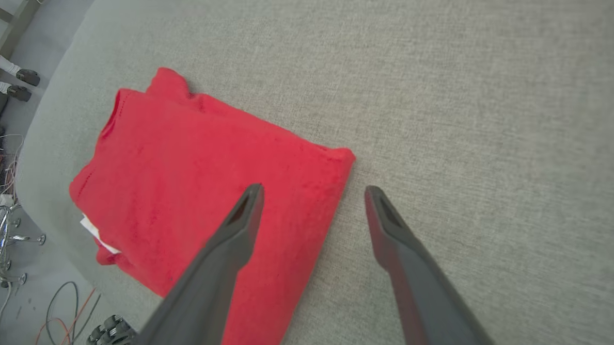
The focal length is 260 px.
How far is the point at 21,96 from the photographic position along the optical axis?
160.3 centimetres

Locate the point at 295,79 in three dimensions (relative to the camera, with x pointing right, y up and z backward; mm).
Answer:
(-9, 73, -197)

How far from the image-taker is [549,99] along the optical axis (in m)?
0.132

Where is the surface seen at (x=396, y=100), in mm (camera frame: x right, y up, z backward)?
(57, 46, -163)

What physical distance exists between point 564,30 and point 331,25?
14.5 cm

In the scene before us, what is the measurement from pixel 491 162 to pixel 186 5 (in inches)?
13.51

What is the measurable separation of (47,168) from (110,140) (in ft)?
0.862

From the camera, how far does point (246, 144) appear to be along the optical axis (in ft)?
0.564

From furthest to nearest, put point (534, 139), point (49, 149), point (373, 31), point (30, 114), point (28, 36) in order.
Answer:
point (28, 36), point (30, 114), point (49, 149), point (373, 31), point (534, 139)

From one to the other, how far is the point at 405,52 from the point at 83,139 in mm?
391

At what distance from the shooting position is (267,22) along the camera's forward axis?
22.5 cm

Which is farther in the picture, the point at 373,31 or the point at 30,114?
the point at 30,114

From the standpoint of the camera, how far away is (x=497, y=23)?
0.151 meters

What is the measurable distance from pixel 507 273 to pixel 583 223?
42 mm

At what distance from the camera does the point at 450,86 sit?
152 millimetres

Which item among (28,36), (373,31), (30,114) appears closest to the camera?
(373,31)

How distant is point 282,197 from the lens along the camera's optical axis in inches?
6.28

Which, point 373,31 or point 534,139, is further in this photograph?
point 373,31

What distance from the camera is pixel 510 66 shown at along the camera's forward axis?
0.142 m

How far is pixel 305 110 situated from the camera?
0.187 m

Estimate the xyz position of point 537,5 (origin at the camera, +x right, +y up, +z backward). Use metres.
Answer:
(0.140, 0.101, -0.145)

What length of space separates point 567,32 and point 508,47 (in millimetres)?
31
